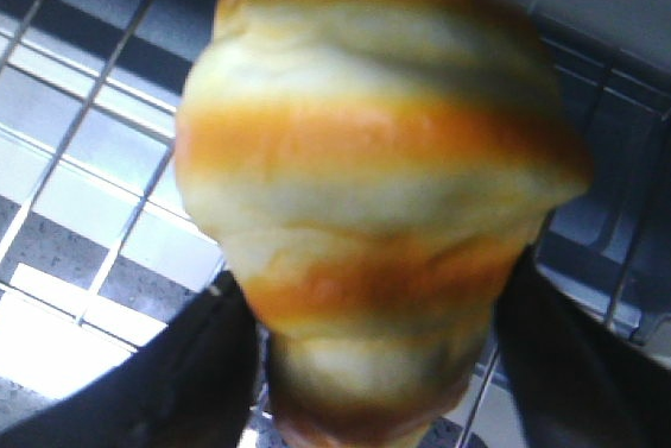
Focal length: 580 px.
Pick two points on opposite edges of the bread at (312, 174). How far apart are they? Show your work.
Real size ≈ 6.4 cm
Edge pixels: (183, 103), (504, 282)
Size in pixels = √((504 - 183)² + (282 - 103)²) = 368 px
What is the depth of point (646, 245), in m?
0.189
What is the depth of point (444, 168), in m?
0.088
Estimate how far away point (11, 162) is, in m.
0.171
